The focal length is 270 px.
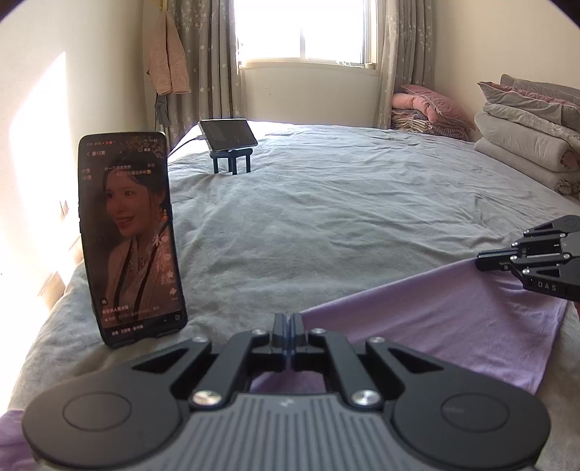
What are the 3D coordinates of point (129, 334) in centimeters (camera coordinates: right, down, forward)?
(-12.0, 6.1, 17.8)

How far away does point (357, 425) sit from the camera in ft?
0.169

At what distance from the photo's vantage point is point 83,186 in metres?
0.155

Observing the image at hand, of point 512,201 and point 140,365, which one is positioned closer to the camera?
point 140,365

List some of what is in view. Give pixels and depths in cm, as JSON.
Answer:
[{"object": "phone", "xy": [131, 236], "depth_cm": 18.1}, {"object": "purple garment", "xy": [435, 319], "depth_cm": 18.9}, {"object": "grey bed sheet", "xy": [326, 203], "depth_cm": 40.2}]

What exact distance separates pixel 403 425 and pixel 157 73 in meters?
2.164

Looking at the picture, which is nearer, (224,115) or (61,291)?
(61,291)

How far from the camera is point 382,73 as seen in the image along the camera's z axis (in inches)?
77.11

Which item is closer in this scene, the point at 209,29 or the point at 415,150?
the point at 415,150

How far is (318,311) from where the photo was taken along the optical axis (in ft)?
0.602

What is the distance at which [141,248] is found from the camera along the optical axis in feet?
0.611

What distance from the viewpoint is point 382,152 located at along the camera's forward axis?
0.781 metres

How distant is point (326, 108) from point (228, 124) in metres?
1.968

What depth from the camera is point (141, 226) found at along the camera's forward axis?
0.608 feet

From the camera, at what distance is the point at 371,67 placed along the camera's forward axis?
2.016 m

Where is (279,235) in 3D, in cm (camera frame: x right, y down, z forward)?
(-0.7, -2.3, 31.1)

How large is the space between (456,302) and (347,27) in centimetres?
281.1

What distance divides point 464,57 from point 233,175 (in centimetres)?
258.6
